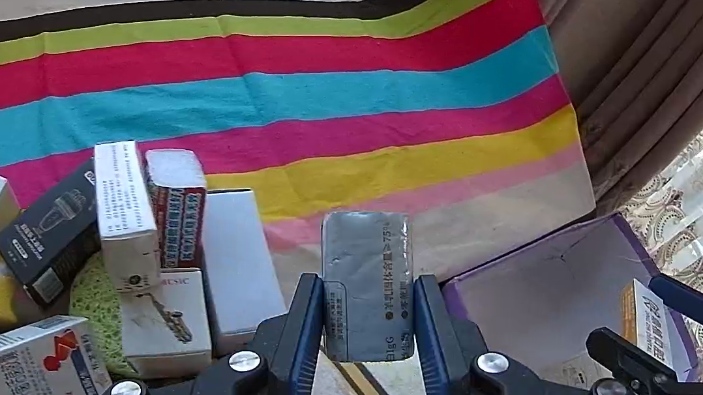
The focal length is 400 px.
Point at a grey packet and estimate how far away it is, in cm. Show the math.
Position in the image: (368, 284)
Edge pixels: (366, 212), (366, 362)
Apparent span = 362 - 212 = 150 px
Physical span ~ 4.4 cm
Depth = focal length * physical span / apparent span = 400 * 4.4 / 150 = 11.7 cm
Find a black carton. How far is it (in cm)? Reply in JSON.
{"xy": [47, 251], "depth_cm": 15.8}
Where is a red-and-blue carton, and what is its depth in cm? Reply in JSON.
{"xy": [180, 216], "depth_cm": 17.8}
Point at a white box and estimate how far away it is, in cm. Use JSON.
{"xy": [242, 271], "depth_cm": 19.6}
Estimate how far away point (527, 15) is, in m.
0.465
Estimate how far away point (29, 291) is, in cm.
14.7
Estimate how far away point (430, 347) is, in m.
0.086
